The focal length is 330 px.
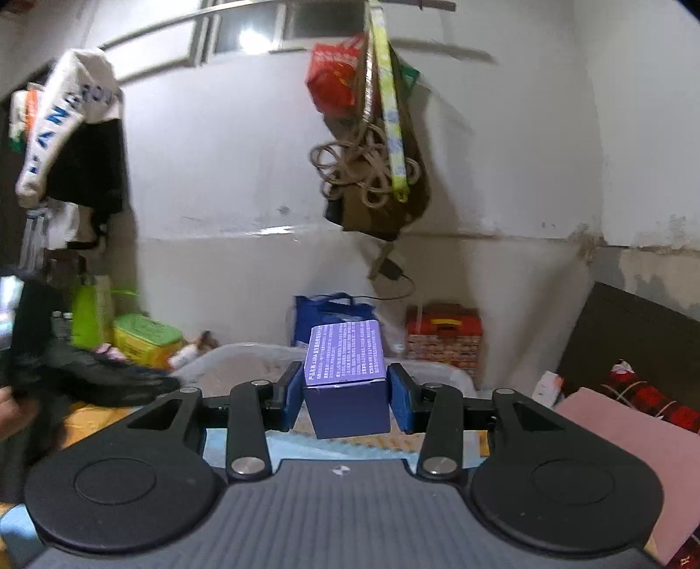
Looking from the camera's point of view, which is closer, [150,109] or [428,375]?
[428,375]

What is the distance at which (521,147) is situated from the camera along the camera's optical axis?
973 millimetres

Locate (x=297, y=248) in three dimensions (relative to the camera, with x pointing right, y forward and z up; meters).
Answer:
(-0.168, 1.093, 0.154)

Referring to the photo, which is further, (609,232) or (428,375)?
(609,232)

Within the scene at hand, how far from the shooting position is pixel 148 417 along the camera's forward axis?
0.07 m

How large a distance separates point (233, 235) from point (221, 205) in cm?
12.3

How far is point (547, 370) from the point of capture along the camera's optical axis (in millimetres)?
1142

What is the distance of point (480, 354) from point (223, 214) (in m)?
1.08

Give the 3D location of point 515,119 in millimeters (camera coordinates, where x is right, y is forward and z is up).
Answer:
(615, 951, 637)

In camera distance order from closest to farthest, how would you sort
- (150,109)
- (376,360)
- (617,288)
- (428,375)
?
(376,360), (428,375), (617,288), (150,109)

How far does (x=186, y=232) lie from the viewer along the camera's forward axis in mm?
1105

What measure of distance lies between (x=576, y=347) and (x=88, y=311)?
73.90 inches

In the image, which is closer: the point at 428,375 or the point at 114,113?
the point at 428,375

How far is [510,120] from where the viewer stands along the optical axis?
0.95 meters

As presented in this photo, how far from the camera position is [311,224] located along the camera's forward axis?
107.7 cm

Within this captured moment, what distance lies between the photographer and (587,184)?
0.97 meters

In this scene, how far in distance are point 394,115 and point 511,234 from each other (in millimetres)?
612

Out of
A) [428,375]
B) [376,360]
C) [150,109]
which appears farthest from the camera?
[150,109]

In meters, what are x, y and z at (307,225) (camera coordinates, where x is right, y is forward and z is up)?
(-0.134, 1.078, 0.229)

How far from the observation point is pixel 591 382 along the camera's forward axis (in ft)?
2.85

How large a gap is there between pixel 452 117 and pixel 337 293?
2.427 feet

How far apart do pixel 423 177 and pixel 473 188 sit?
1.054ft

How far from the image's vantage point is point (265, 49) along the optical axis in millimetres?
976
